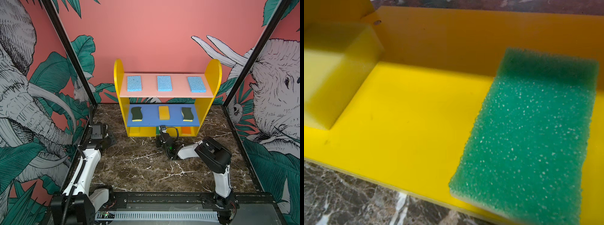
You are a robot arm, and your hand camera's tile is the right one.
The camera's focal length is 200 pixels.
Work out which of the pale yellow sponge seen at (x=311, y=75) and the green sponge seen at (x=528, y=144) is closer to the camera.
The green sponge is closer.
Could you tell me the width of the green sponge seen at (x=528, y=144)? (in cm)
Roughly 6.6 centimeters.
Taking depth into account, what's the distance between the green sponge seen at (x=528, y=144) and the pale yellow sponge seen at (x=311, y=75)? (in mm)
That's roughly 175 millimeters.
